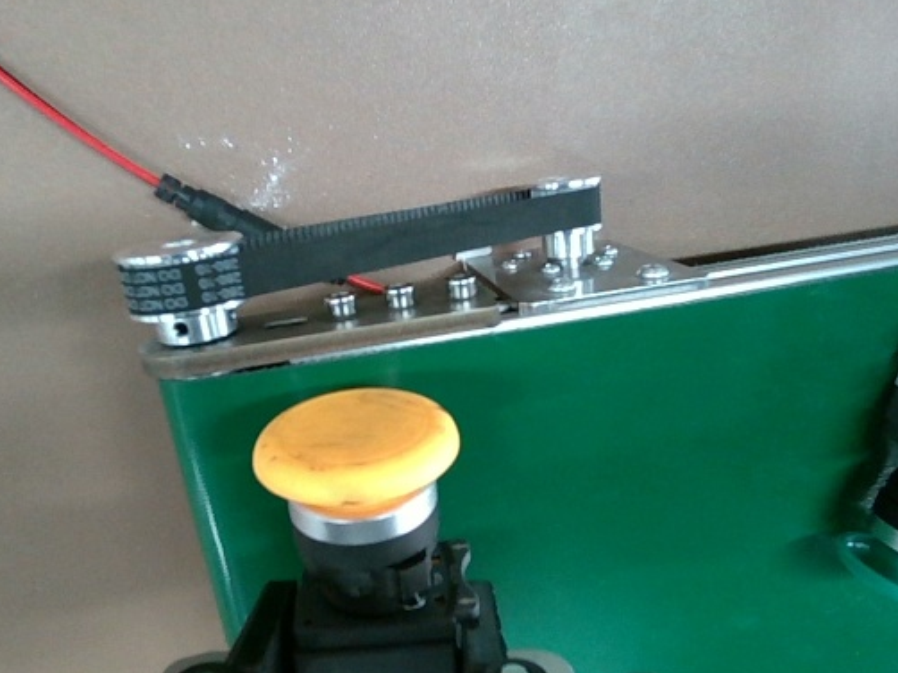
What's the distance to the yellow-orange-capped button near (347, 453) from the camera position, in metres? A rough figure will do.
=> The depth is 0.13m.
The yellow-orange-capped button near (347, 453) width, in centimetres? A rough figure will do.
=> Something like 4cm.
